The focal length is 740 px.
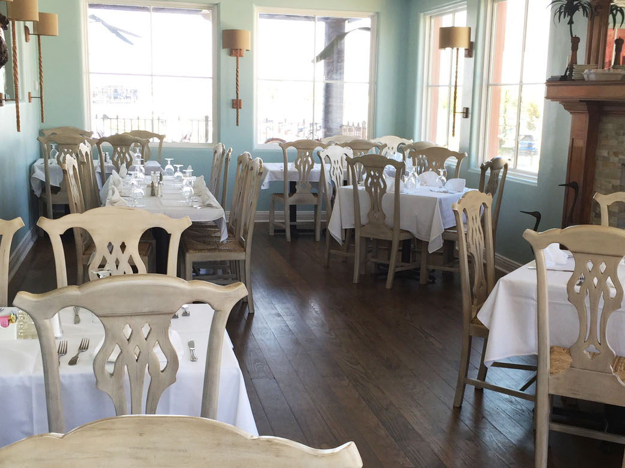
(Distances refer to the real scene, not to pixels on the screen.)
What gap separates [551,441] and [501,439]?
8.5 inches

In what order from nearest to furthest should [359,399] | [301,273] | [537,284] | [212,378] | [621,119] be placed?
[212,378]
[537,284]
[359,399]
[621,119]
[301,273]

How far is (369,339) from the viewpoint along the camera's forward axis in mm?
4366

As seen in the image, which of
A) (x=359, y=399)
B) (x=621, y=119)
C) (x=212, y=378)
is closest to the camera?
(x=212, y=378)

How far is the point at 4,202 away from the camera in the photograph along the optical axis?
5879 mm

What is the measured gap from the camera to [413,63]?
8.56 metres

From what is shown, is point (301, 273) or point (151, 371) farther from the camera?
point (301, 273)

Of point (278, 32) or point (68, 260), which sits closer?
point (68, 260)

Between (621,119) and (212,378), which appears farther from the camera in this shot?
(621,119)

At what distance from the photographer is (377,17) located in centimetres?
861

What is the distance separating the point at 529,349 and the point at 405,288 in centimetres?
264

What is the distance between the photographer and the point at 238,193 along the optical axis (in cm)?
532

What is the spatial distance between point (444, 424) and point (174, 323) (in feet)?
4.75

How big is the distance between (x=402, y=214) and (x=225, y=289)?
4.09 metres

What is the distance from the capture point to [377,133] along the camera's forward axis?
8889 millimetres

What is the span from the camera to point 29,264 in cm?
624

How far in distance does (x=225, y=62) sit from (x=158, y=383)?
271 inches

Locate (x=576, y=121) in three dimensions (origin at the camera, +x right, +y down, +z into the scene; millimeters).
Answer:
(1848, -788, 5084)

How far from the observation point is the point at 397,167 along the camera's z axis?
17.4 ft

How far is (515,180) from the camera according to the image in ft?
20.7

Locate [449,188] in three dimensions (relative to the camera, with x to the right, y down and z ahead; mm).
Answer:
(1102, -363, 5909)

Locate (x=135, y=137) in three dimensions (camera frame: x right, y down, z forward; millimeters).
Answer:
(-1752, -960, 7504)

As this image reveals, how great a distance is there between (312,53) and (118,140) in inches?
109
